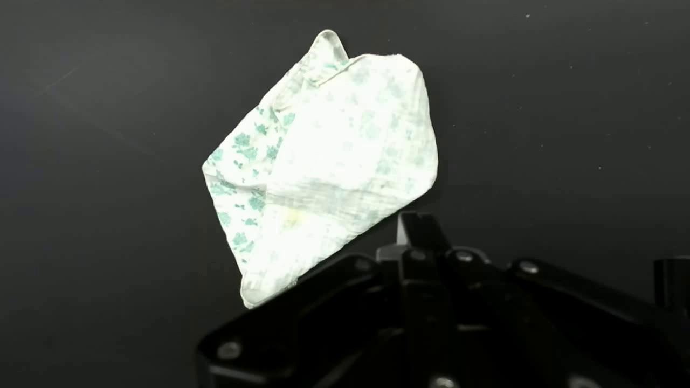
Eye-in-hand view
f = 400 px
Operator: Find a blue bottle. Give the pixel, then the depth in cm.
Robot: This photo doesn't show any blue bottle.
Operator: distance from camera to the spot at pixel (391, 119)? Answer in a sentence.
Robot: The camera is 32.9 cm from the spot at pixel (391, 119).
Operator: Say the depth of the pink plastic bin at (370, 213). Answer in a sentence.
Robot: I can't tell, because I don't see any pink plastic bin.
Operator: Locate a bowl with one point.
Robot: This image doesn't seem to have a bowl in it.
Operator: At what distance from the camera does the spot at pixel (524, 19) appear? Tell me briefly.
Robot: About 35.1 cm.
